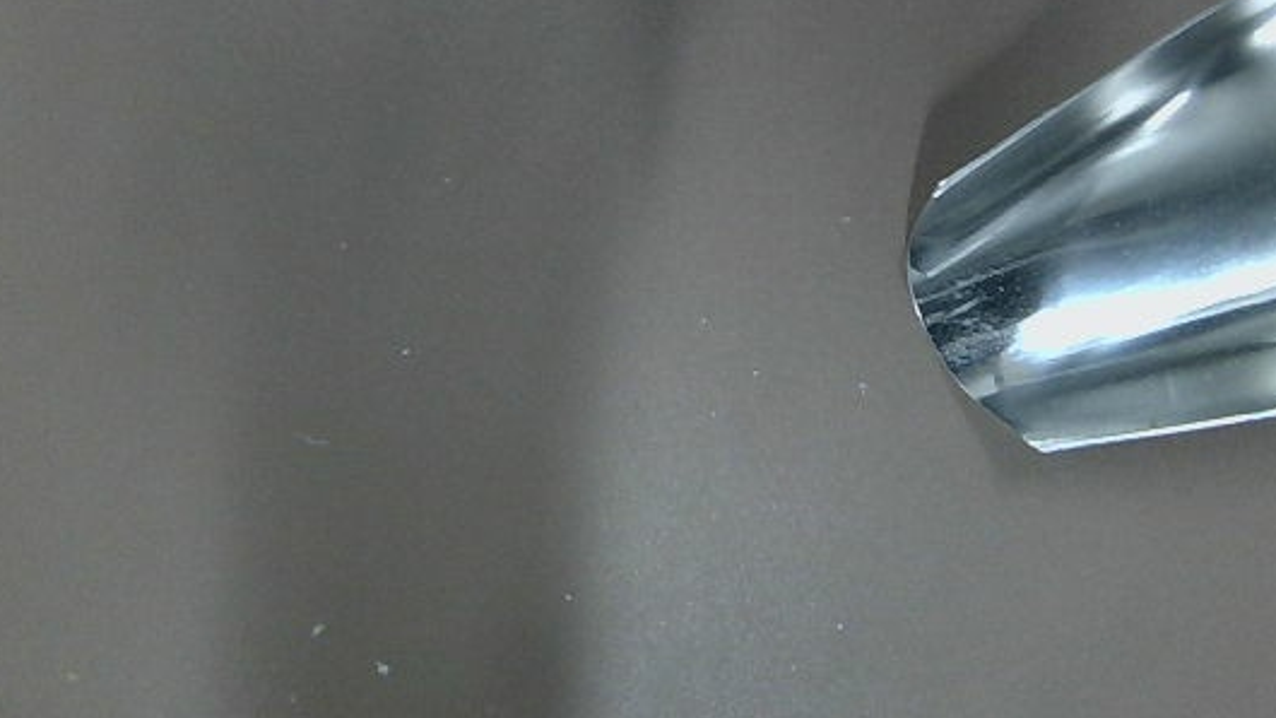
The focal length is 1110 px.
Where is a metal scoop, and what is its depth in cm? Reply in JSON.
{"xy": [1265, 222], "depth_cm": 25.6}
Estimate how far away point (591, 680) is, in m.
0.29
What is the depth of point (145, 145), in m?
0.27
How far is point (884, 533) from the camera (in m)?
0.29
